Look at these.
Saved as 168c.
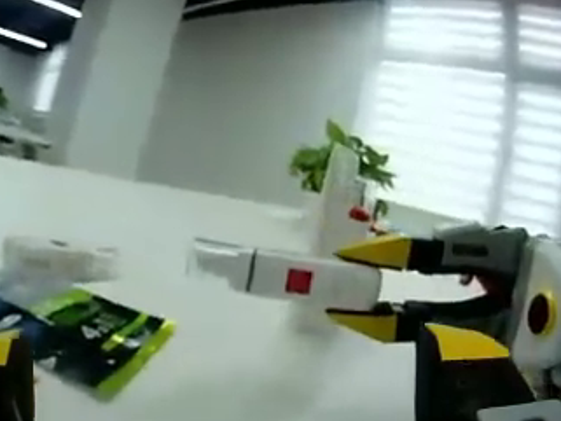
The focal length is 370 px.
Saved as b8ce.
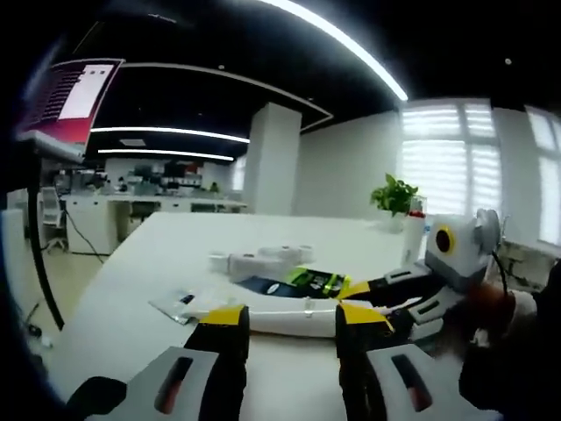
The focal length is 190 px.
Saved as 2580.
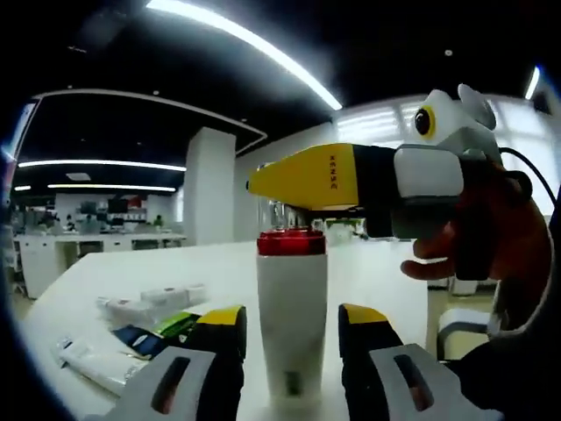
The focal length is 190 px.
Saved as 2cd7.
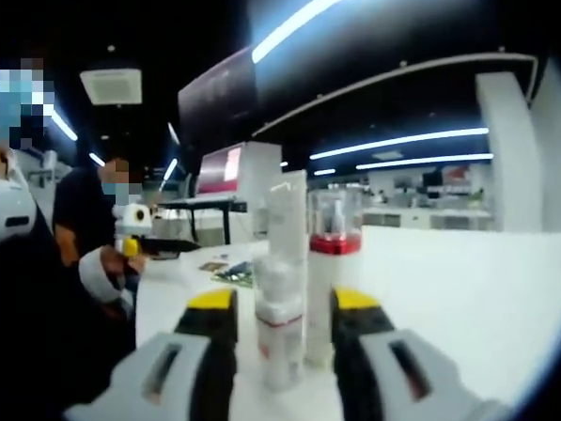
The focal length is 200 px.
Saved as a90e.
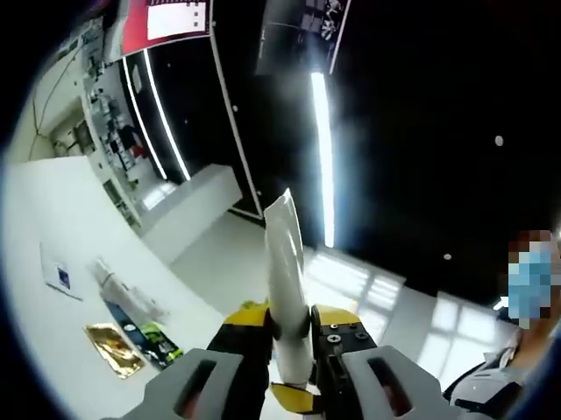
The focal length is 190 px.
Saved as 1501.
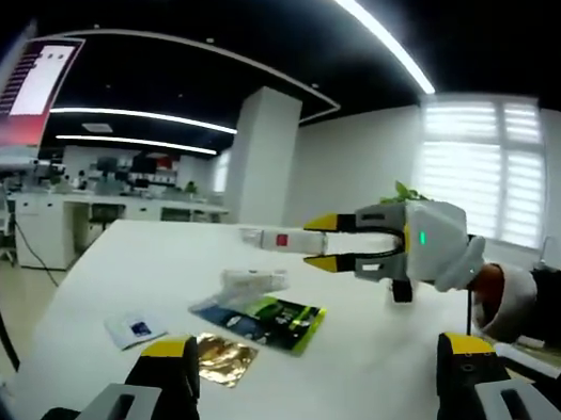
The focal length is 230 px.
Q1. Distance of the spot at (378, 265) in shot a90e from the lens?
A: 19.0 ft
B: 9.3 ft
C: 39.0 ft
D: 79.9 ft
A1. B

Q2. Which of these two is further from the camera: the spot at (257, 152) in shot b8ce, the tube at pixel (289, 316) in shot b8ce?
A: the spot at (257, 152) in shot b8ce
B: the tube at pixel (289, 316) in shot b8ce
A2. A

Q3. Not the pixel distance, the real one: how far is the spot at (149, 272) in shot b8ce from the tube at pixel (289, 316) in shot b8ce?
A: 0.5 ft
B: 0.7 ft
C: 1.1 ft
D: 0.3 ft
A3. B

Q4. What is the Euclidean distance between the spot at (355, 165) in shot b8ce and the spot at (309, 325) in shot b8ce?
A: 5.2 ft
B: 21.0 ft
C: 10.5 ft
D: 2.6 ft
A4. C

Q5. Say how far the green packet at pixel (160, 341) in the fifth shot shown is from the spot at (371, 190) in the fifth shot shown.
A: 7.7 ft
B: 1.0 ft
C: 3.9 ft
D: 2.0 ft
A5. A

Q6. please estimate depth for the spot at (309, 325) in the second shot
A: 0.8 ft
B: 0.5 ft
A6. B

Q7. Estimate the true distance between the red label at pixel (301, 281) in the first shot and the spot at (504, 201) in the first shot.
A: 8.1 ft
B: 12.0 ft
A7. A

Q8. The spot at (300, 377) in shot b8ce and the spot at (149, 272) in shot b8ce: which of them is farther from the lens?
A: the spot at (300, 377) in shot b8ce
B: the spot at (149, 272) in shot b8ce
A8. B

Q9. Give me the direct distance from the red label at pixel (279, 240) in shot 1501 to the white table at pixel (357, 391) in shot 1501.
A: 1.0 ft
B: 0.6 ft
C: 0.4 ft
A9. B

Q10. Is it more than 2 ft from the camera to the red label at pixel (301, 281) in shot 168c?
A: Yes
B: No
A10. B

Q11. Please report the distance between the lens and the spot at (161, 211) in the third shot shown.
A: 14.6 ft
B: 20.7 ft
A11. A

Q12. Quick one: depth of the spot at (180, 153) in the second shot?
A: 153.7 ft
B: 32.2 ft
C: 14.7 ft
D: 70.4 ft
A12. C

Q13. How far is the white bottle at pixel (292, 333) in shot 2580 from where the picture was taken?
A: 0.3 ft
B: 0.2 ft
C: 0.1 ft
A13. A

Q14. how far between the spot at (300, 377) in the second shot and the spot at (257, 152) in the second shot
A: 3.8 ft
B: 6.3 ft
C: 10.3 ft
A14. C

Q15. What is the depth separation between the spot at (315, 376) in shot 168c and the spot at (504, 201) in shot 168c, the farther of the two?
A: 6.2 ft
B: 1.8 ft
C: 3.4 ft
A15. A

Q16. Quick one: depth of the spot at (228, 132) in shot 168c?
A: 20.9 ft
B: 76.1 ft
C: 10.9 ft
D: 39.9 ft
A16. C

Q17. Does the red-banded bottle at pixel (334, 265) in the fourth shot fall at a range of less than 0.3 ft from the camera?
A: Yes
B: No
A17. B

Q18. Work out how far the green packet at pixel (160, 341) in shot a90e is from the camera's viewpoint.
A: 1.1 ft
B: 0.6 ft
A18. B

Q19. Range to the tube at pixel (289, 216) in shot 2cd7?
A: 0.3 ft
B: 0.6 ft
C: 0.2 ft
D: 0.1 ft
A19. B

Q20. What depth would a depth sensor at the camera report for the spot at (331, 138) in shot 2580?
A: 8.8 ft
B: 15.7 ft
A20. A

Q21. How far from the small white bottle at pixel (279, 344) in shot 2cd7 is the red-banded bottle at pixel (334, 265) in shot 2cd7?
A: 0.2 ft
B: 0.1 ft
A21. A

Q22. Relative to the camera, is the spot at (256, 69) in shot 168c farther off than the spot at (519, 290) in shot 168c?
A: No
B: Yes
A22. B

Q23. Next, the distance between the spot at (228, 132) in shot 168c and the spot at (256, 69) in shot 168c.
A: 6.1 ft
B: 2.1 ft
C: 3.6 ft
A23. B

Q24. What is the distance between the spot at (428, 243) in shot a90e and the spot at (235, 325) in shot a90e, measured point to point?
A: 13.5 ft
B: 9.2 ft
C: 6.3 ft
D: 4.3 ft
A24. B

